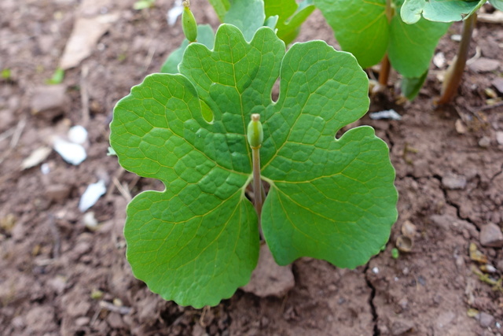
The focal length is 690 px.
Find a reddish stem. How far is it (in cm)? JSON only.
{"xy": [457, 64], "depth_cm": 34.6}
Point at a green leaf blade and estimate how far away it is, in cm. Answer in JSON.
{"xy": [324, 165], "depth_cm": 28.2}
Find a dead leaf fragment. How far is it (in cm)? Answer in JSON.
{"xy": [85, 38], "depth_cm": 48.3}
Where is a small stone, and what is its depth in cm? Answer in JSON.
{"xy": [49, 101], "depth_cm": 43.9}
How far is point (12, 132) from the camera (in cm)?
43.9
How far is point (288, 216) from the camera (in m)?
0.297
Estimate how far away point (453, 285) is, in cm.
31.6
